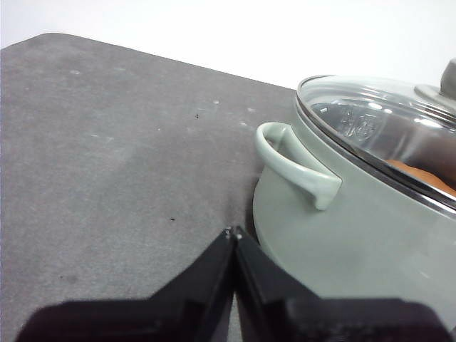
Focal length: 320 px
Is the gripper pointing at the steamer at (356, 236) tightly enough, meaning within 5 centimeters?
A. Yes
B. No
B
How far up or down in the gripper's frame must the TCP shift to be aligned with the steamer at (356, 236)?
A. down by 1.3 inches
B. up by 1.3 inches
A
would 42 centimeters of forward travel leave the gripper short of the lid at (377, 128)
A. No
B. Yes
A
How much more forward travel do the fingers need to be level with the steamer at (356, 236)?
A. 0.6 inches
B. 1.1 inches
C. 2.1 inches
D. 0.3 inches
C
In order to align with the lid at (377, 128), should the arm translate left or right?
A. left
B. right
B
